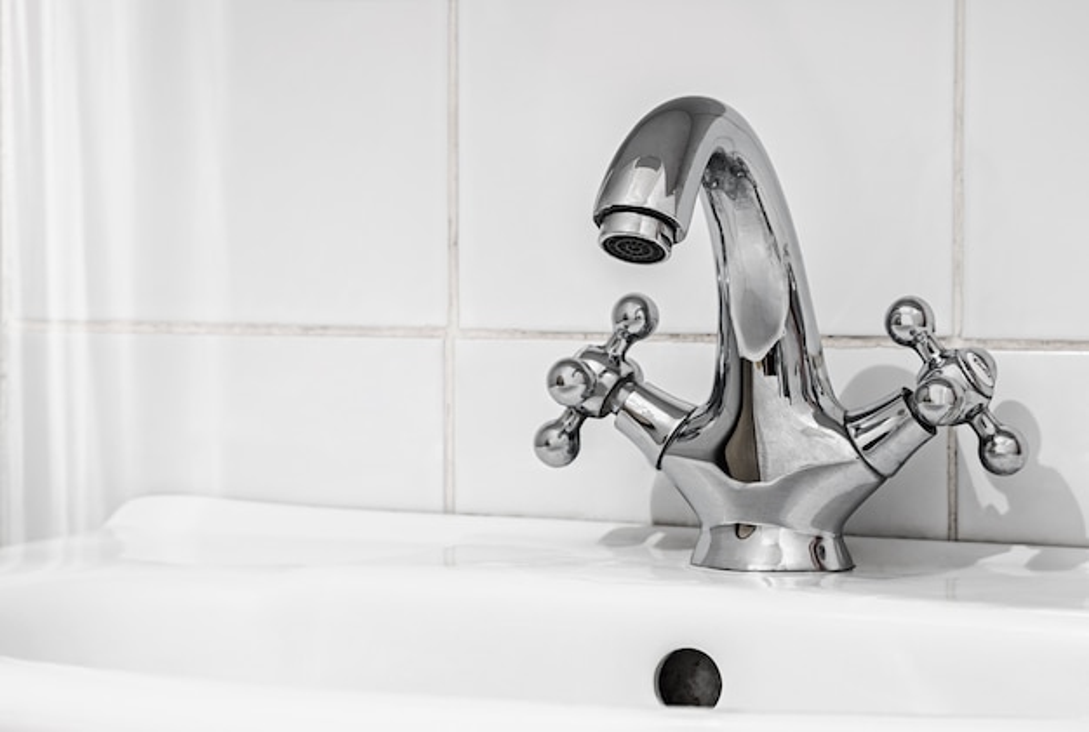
Input: At what distance from the camera does the faucet aerator near (635, 237) appear?
Output: 647 millimeters
Input: Whats the length of the faucet handle spoke near (955, 386)
Output: 68 millimeters
Input: What does the faucet aerator near (635, 237) measure lengthwise?
Output: 22 millimeters
Input: Compared to 90 millimeters, is the chrome faucet near (764, 359) wider?
Output: Yep
Input: How far back from the lens is the chrome faucet near (764, 359)?
Output: 724 millimeters
Input: Please tell me the depth of the faucet handle spoke near (955, 386) as seen from the camera.
Output: 694 millimeters
